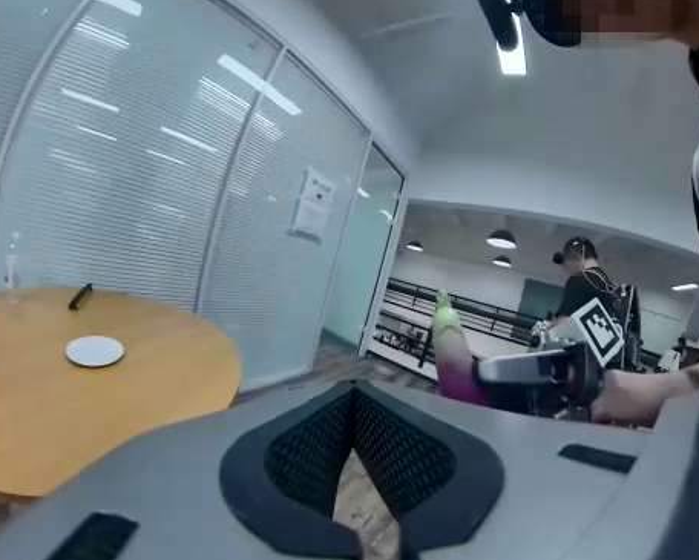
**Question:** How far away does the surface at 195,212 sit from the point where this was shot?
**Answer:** Approximately 1053 millimetres.

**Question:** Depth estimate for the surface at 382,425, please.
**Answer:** The camera is 89 millimetres from the surface at 382,425.

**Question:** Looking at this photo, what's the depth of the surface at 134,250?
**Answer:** It's roughly 859 millimetres from the lens.

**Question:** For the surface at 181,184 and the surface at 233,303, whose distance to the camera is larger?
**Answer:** The surface at 233,303 is deeper.

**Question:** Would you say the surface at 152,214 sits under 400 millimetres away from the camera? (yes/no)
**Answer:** no

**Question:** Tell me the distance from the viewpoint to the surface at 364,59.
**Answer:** I'd say 1611 millimetres.

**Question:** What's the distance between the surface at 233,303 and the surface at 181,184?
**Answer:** 756 millimetres or so.

